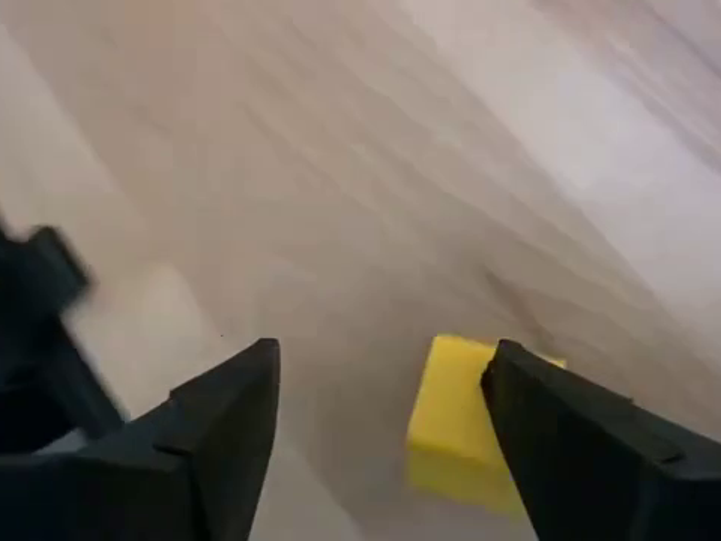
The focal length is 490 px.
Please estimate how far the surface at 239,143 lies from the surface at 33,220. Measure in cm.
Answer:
Close to 8cm.
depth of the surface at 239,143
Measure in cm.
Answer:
The depth is 13cm.
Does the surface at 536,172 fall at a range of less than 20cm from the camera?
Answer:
yes
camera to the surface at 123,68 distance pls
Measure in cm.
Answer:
14cm, roughly.
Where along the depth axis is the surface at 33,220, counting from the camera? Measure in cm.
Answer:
Around 15cm.
